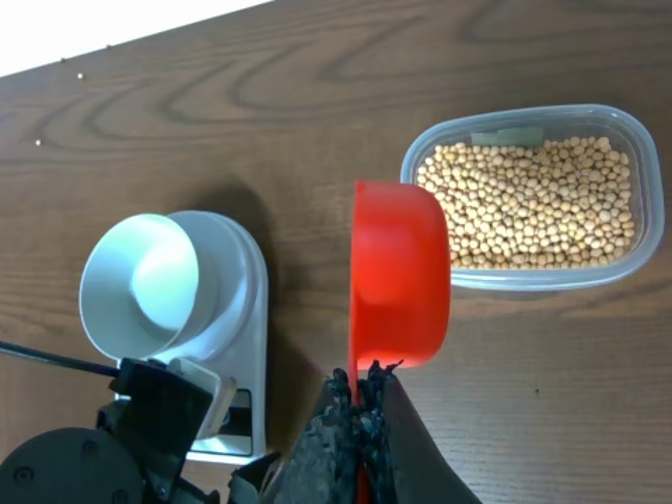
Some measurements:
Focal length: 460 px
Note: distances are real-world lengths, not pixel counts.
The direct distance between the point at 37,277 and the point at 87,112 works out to 0.21 m.
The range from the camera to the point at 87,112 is 0.56 m.
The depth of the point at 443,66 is 0.41 m.
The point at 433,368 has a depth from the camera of 0.36 m.
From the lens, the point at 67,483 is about 0.19 m away.
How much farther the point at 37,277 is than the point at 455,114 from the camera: 0.13 m.
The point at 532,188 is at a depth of 0.31 m.
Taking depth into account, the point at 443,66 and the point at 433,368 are 0.27 m apart.
